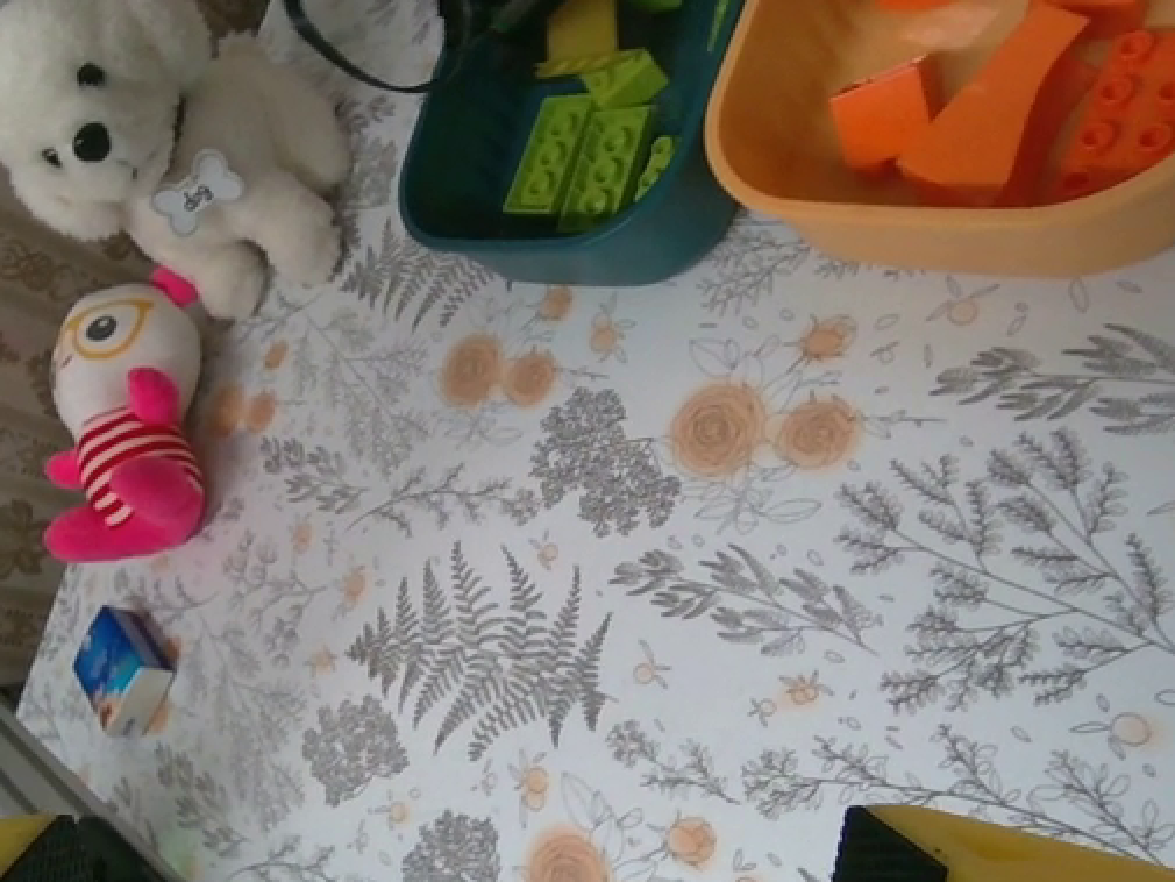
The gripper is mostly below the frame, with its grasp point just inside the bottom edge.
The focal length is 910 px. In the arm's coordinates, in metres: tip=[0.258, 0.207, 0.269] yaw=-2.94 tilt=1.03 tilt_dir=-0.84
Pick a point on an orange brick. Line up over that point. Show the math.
Orange brick: pixel (882, 110)
Spot straight below the gripper: (997, 862)
Offset right in the picture ≈ 0.025 m, after correcting for the viewing angle (in raw pixels, the point is left of the landing spot)
Offset up in the picture ≈ 0.258 m
Picture right, in the arm's axes = (cos(yaw), sin(yaw)) = (cos(-2.94), sin(-2.94)) = (-0.980, -0.200)
Picture up, in the arm's axes = (-sin(yaw), cos(yaw)) = (0.200, -0.980)
Move = offset right × picture right + offset up × picture up = 0.025 × (-0.980, -0.200) + 0.258 × (0.200, -0.980) = (0.027, -0.258) m
Target = tip + move = (0.258, 0.207) + (0.027, -0.258) = (0.285, -0.051) m
Distance to move = √(0.027² + (-0.258)²) = 0.259 m
Lined up to begin with (within 0.02 m)? 0.259 ≥ 0.02, so no
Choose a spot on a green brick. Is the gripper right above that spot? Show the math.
Green brick: pixel (547, 159)
Spot straight below the gripper: (997, 862)
Offset right in the picture ≈ -0.126 m
Offset up in the picture ≈ 0.334 m
Picture right, in the arm's axes = (cos(yaw), sin(yaw)) = (cos(-2.94), sin(-2.94)) = (-0.980, -0.200)
Picture up, in the arm's axes = (-sin(yaw), cos(yaw)) = (0.200, -0.980)
Move = offset right × picture right + offset up × picture up = -0.126 × (-0.980, -0.200) + 0.334 × (0.200, -0.980) = (0.190, -0.302) m
Target = tip + move = (0.258, 0.207) + (0.190, -0.302) = (0.448, -0.095) m
Distance to move = √(0.190² + (-0.302)²) = 0.357 m
Lined up (within 0.02 m)? 0.357 ≥ 0.02, so no
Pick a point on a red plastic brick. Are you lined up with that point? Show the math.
Red plastic brick: pixel (1131, 129)
Spot straight below the gripper: (997, 862)
Offset right in the picture ≈ 0.090 m
Offset up in the picture ≈ 0.217 m
Picture right, in the arm's axes = (cos(yaw), sin(yaw)) = (cos(-2.94), sin(-2.94)) = (-0.980, -0.200)
Picture up, in the arm's axes = (-sin(yaw), cos(yaw)) = (0.200, -0.980)
Move = offset right × picture right + offset up × picture up = 0.090 × (-0.980, -0.200) + 0.217 × (0.200, -0.980) = (-0.045, -0.231) m
Target = tip + move = (0.258, 0.207) + (-0.045, -0.231) = (0.213, -0.024) m
Distance to move = √((-0.045)² + (-0.231)²) = 0.235 m
Lined up (within 0.02 m)? 0.235 ≥ 0.02, so no
